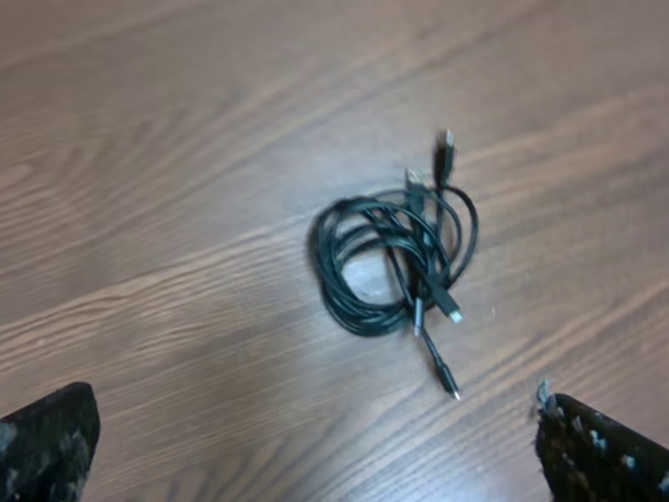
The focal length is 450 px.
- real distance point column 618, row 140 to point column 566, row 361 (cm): 20
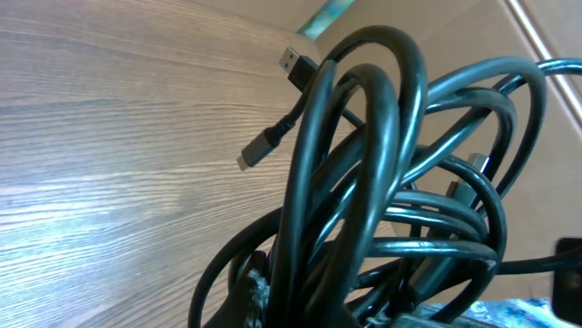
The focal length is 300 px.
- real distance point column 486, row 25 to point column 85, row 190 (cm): 77
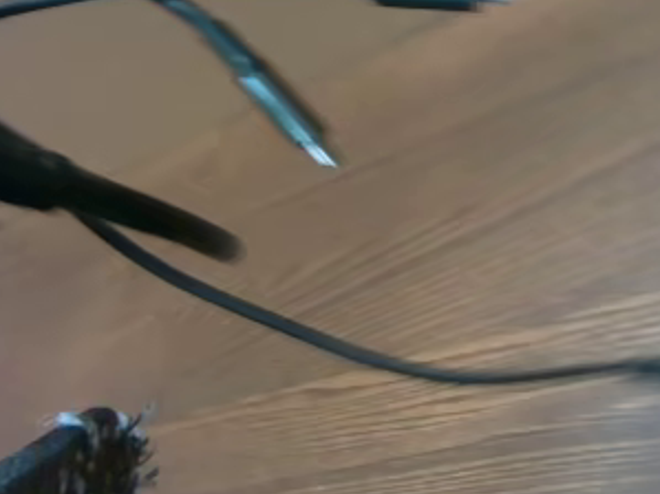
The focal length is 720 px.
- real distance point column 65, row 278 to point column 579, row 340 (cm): 68
